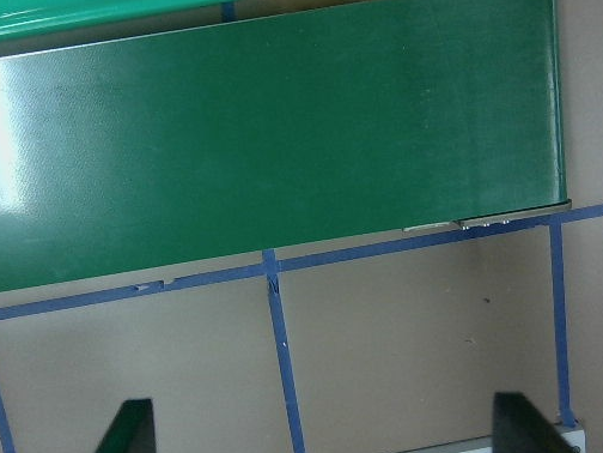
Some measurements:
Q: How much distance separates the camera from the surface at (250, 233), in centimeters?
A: 37.1
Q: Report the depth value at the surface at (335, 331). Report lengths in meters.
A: 0.467
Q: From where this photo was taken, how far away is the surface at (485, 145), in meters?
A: 0.372
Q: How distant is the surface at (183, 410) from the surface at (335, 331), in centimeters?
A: 14.5
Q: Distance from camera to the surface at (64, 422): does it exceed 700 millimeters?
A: No.
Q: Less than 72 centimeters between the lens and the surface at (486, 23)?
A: Yes.
